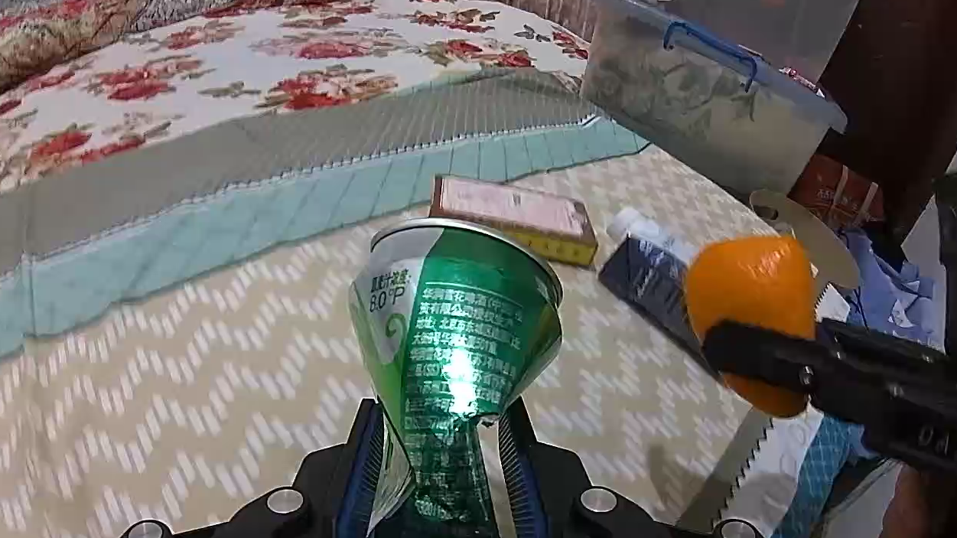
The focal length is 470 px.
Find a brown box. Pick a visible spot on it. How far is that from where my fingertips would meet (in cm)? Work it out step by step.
Where the fingertips would meet: pixel (441, 424), depth: about 13.1 cm
Brown box: pixel (550, 224), depth: about 32.7 cm
Ahead = object depth - fingertip depth = 32.7 - 13.1 = 19.6 cm
Right of the fingertips: about 7.8 cm
Down from the fingertips: about -9.0 cm
Total distance = sqrt(ahead^2 + right^2 + down^2) = sqrt(19.6^2 + 7.8^2 + (-9.0)^2) = 22.9 cm
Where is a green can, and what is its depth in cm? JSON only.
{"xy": [456, 321], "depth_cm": 10.0}
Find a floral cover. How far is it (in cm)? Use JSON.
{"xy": [239, 58], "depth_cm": 79.9}
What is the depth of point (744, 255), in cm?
14.5
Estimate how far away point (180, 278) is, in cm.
25.9
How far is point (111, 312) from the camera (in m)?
0.23
